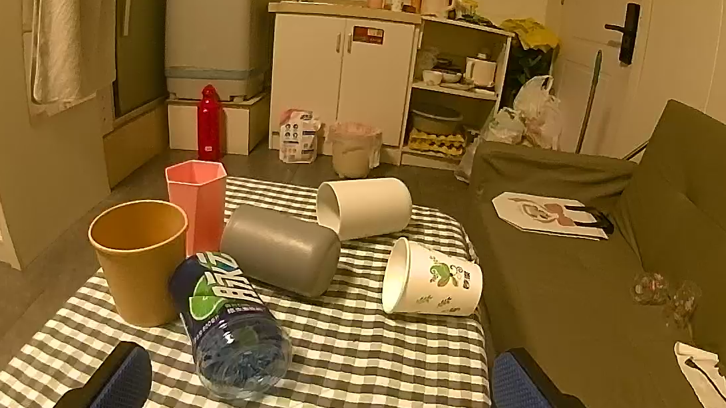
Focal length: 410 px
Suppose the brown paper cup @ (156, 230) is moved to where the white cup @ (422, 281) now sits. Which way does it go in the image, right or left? right
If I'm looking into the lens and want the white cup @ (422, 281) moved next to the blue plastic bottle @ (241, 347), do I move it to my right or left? right
